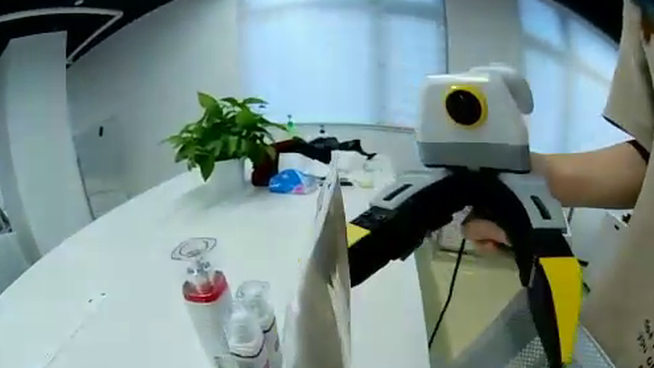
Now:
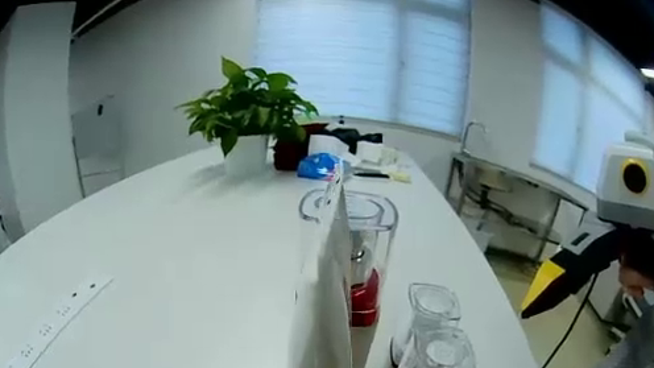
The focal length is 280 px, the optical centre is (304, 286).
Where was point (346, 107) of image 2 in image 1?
[330, 113]
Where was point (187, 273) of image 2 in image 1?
[168, 281]
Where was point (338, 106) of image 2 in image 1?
[322, 113]
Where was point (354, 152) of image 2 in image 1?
[327, 162]
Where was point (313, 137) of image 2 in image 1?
[281, 155]
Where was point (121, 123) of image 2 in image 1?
[122, 143]
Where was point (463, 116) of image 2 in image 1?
hidden
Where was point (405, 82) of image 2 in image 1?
[385, 84]
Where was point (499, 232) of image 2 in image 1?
hidden
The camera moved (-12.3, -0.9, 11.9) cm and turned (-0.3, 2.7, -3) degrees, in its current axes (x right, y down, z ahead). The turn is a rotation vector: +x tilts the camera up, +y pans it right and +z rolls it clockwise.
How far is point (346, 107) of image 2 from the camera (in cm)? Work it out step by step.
Same point in image 1: (330, 113)
Lens distortion: too large to triangulate
Depth by eye ≈ 171.8 cm
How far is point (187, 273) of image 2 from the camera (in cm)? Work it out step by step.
Same point in image 1: (168, 281)
Lens distortion: too large to triangulate
Depth by eye ≈ 35.5 cm
